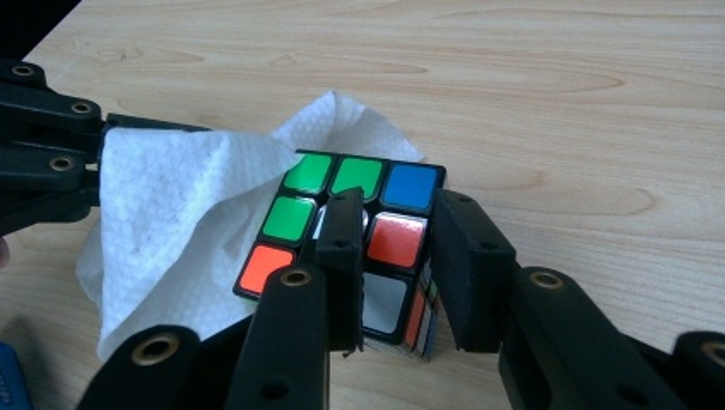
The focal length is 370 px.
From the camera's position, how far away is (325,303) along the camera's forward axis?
0.208 ft

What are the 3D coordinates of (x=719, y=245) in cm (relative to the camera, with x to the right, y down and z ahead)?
(13.1, 1.5, 13.5)

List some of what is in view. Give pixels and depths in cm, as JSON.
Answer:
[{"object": "scrambled puzzle cube", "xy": [397, 240], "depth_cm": 9.3}, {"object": "white paper wipe", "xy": [173, 205], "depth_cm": 10.5}]

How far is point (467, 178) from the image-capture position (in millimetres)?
176

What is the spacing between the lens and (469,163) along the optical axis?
0.180m

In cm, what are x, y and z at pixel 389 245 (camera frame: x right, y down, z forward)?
(0.7, 1.0, 9.3)

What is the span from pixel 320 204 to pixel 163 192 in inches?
1.74

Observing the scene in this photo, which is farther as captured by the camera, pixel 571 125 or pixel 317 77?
pixel 317 77

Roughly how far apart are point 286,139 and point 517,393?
0.112m

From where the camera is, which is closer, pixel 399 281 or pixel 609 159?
pixel 399 281

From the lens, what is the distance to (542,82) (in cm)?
19.1

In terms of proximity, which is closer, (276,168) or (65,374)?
(276,168)

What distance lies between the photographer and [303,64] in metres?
0.250

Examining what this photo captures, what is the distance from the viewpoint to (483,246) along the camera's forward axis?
0.071 metres

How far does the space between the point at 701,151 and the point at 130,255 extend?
0.701 ft

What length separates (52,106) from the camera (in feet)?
0.358

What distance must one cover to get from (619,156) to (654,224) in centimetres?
3.4

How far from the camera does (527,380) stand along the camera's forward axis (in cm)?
6.5
